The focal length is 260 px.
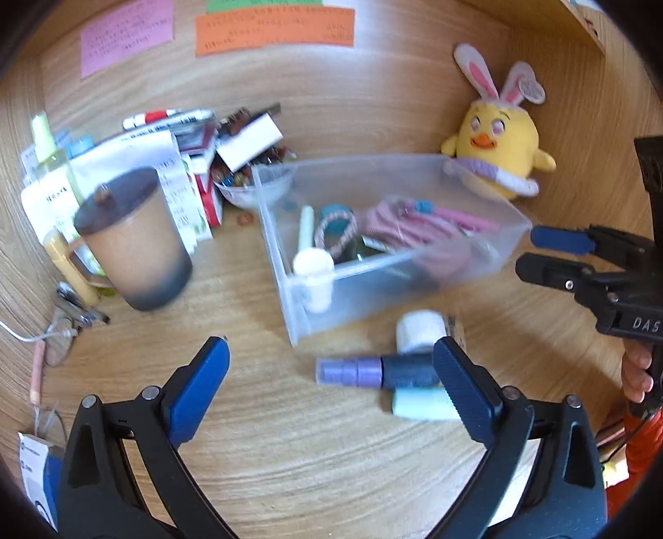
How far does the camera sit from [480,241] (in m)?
0.187

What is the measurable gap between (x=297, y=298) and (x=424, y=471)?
0.149 meters

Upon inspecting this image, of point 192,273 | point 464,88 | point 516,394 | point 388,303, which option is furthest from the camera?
point 464,88

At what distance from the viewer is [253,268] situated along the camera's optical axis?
250mm

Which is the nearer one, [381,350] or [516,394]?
[516,394]

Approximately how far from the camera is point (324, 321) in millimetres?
190

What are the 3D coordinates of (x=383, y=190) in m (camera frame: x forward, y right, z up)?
(0.312, 0.067, 0.100)

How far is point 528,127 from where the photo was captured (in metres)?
0.258

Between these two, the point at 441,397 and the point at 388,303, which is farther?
the point at 388,303

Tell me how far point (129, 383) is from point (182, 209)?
18.7 cm

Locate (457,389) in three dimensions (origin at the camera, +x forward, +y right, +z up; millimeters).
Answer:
(78, 46, -45)

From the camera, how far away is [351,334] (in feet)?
0.666

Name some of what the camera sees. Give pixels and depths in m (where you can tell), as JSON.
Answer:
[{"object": "white roll", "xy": [421, 332], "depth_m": 0.166}, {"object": "spray bottle", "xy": [46, 145]}, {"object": "lidded brown mug", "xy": [133, 241], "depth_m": 0.151}, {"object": "yellow plush chick", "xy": [497, 145], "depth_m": 0.288}, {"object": "pale green tube", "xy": [423, 404], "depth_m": 0.149}, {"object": "clear plastic bin", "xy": [356, 299]}]

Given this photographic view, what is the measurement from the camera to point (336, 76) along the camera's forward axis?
0.921 ft

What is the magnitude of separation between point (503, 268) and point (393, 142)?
26.6 centimetres

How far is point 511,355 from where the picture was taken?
0.184 metres

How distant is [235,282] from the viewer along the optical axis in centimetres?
23.6

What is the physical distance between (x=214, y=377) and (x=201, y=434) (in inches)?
4.07
